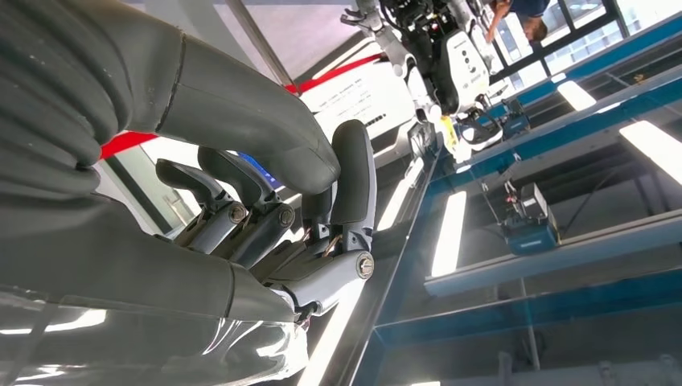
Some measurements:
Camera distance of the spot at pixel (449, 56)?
182.1 centimeters.
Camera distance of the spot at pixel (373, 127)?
750.3 centimeters.
